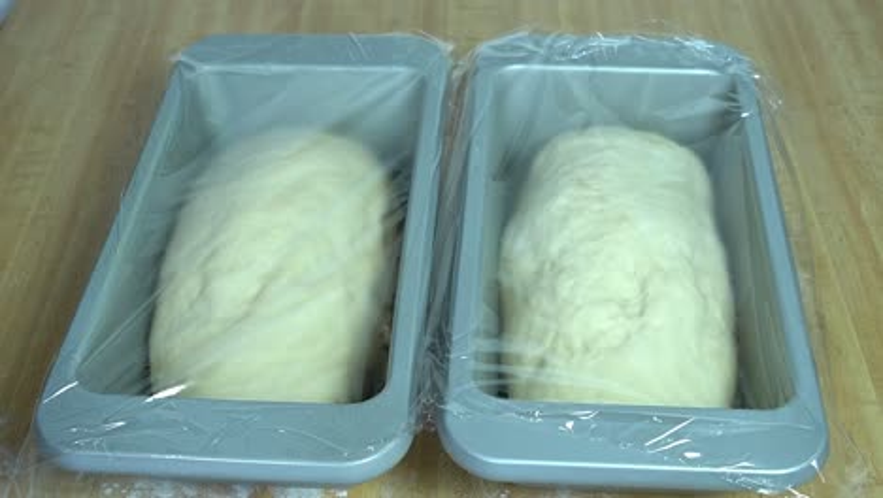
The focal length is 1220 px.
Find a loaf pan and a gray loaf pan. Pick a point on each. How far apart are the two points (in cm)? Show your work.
Loaf pan: at (131, 261), depth ≈ 53.6 cm
Gray loaf pan: at (748, 231), depth ≈ 54.9 cm
Offset across the image ≈ 27.5 cm
Depth offset = 54.9 - 53.6 = 1.3 cm
Total distance = √(offset across the image² + depth offset²) = √(27.5² + 1.3²) = 27.5 cm
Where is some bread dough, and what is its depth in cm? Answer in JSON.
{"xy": [616, 278], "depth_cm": 52.4}
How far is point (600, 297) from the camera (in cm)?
51.9
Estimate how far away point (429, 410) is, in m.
0.478
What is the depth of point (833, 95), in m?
0.662
